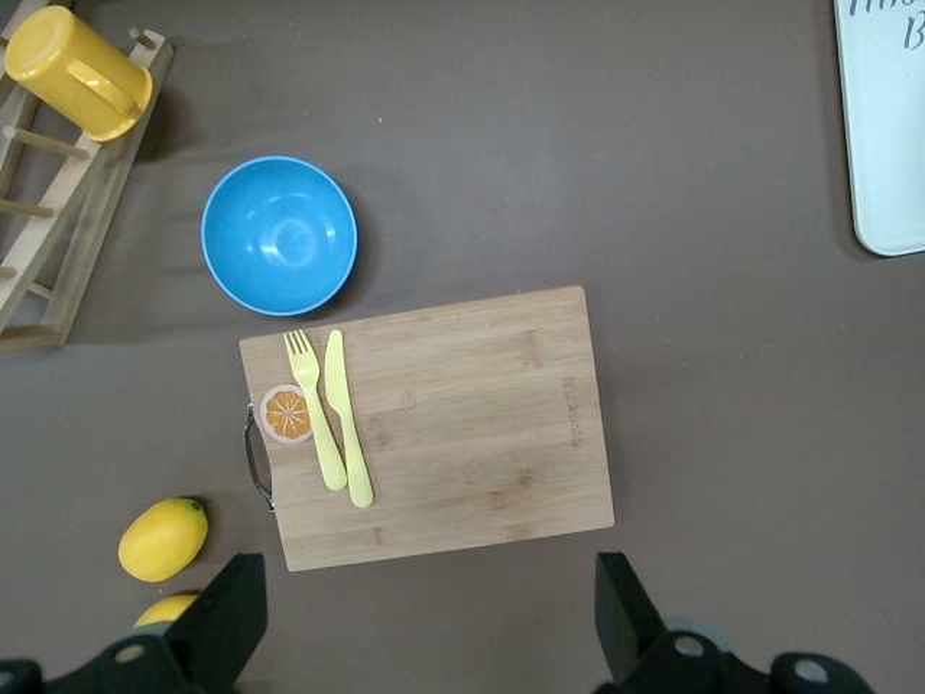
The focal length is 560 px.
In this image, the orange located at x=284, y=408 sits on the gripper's left.
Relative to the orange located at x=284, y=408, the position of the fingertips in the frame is lower.
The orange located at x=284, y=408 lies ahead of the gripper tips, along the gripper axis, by 36.5 cm.
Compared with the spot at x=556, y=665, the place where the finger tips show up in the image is higher.
